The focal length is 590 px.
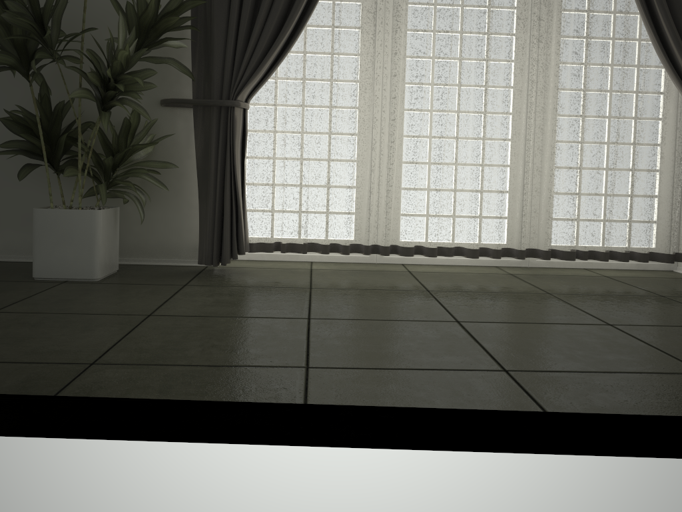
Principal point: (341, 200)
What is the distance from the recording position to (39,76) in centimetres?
316

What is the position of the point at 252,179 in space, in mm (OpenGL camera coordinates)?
(-511, 124, -3407)

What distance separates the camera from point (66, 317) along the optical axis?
2201 mm

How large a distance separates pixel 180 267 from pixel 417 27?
1.96 m

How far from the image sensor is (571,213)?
3484 mm

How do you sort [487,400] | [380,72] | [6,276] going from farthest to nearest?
[380,72] → [6,276] → [487,400]

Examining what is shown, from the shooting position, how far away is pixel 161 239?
350 cm

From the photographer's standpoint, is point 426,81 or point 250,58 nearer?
point 250,58

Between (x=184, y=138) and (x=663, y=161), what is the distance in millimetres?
2894

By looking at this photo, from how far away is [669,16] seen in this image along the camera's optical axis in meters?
3.26

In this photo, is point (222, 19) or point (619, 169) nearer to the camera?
point (222, 19)

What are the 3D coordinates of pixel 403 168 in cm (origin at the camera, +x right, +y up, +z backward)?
(37, 19, -348)

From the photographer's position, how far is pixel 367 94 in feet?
11.5

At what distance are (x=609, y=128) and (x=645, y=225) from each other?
0.62m

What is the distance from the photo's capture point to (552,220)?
11.4 ft

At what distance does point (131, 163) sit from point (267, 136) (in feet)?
2.69

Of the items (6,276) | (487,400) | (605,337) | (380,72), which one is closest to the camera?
(487,400)

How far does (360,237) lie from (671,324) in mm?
1698

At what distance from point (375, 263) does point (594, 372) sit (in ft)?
6.95

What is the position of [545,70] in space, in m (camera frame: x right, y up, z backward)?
(1.23, 0.78, -3.53)

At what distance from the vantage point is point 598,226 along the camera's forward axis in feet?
11.7

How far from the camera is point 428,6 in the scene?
3.42 m

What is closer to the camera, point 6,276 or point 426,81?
point 6,276
